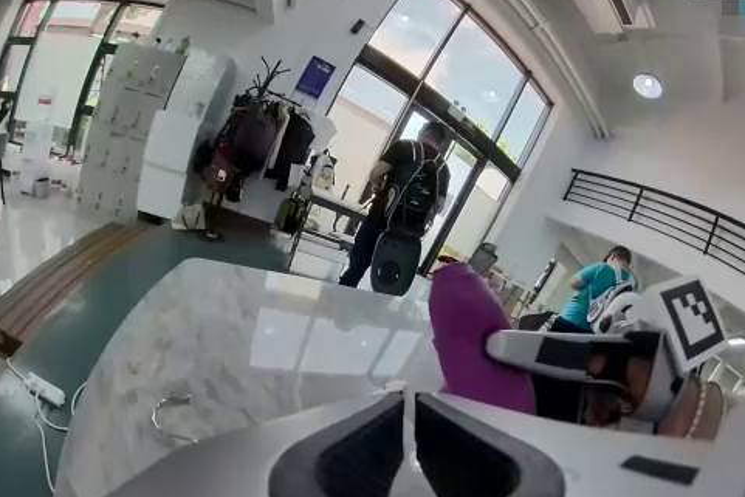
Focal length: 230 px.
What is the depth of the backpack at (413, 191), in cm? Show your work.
Physical size ~ 53.4 cm
Opposite edges: (406, 229), (422, 145)
Size in pixels = sqrt((422 - 406)**2 + (229 - 145)**2) = 86 px
Depth = focal length * physical size / size in pixels = 230 * 53.4 / 86 = 142.8 cm
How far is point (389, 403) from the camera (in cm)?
9.9
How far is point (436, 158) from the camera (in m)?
1.363
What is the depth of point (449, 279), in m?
0.197
